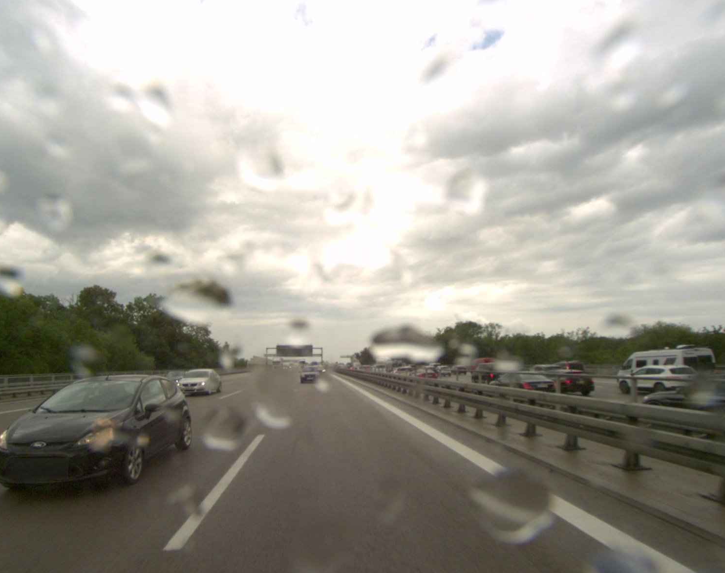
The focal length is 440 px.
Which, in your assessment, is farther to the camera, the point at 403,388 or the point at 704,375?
the point at 704,375

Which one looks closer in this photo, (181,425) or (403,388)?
(181,425)

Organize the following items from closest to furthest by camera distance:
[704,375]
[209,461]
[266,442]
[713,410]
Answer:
[209,461] < [266,442] < [713,410] < [704,375]

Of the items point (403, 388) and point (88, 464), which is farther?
point (403, 388)

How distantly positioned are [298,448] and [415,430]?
9.64ft

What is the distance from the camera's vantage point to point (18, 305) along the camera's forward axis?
3024cm

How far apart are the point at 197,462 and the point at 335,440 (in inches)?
119

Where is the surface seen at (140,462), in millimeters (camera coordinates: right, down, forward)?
(-3097, 2400, 5545)

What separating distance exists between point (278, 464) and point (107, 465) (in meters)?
2.79

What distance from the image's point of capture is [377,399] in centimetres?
1830

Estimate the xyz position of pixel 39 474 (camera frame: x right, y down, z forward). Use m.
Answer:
(-3.83, 2.17, 4.58)

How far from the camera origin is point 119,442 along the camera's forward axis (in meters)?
5.25

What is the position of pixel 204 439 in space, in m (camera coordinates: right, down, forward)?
(-3.62, 3.44, 9.35)

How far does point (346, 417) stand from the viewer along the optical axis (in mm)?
12420

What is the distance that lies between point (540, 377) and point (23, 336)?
3490 centimetres

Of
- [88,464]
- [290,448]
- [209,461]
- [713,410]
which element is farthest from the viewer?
[713,410]

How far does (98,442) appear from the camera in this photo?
5.08m

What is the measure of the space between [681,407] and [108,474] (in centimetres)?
1369

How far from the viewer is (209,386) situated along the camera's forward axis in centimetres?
2301

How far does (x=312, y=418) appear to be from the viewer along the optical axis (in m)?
13.1

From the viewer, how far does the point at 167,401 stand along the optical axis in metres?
7.29

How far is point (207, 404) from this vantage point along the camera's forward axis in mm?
18072

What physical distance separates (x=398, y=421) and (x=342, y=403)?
20.1 ft
